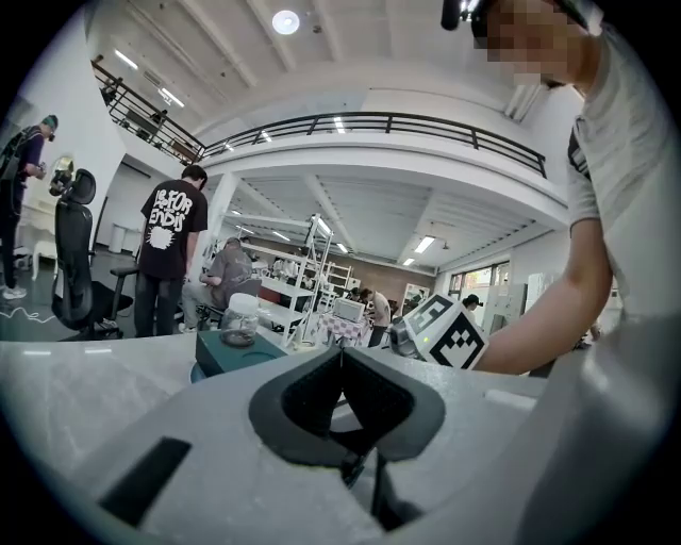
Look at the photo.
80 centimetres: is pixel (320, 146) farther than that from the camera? Yes.
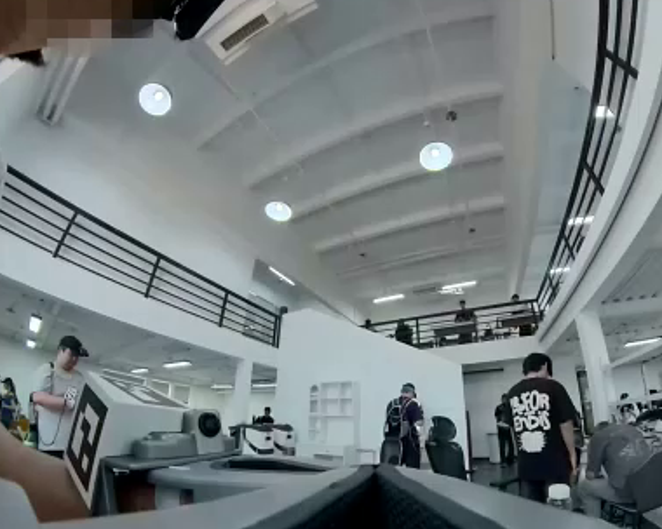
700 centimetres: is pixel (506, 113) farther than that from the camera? No.
